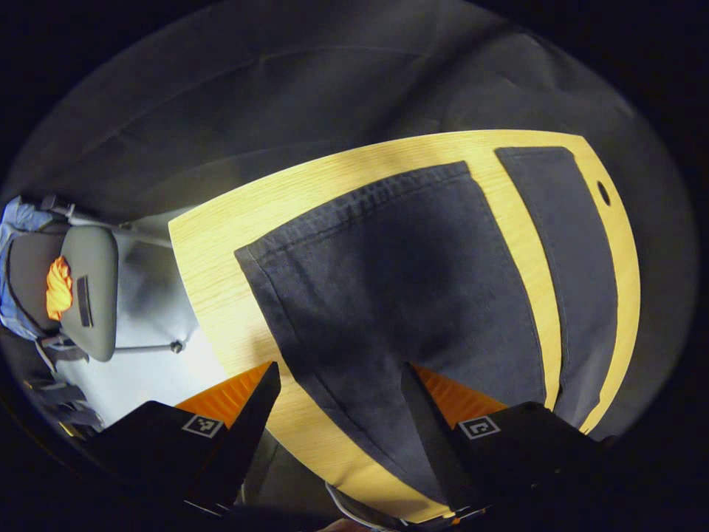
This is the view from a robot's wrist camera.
I want to know how far the spot at 242,244 is from the camera. [centimeters] Answer in JSON.
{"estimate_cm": 16.4}
I want to know how far the spot at 431,105 is from the camera. [centimeters] Answer in JSON.
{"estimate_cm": 55.9}
I want to know how far the spot at 518,358 is from the camera. [centimeters] Answer in JSON.
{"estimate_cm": 18.0}
I want to know how far the spot at 183,387 is from the camera. [centimeters] Answer in JSON.
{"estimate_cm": 71.9}
I want to know how far the spot at 490,417 is from the camera. [centimeters] Answer in JSON.
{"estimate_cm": 6.4}
